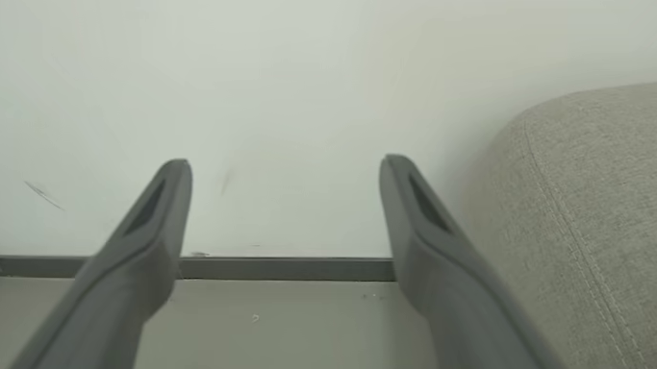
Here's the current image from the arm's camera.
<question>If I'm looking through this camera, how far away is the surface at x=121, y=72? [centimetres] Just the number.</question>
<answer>46.2</answer>
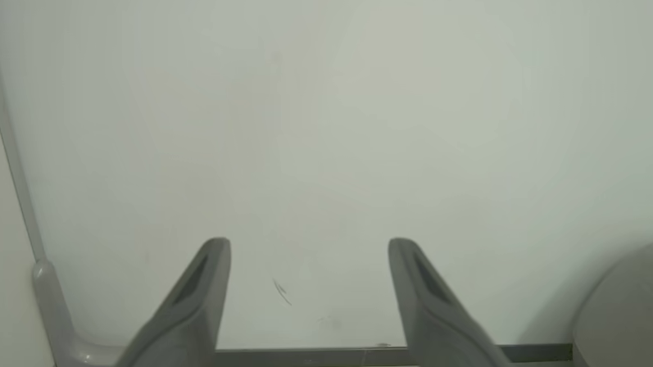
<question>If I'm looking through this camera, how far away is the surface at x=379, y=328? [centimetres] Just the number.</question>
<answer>69.3</answer>
